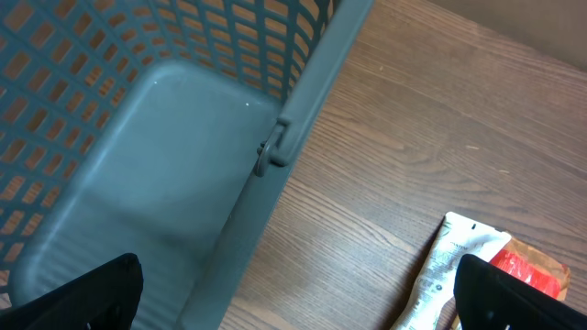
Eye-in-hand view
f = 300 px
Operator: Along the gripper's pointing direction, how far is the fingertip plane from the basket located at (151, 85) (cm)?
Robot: approx. 35.5 centimetres
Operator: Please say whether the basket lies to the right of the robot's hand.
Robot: no
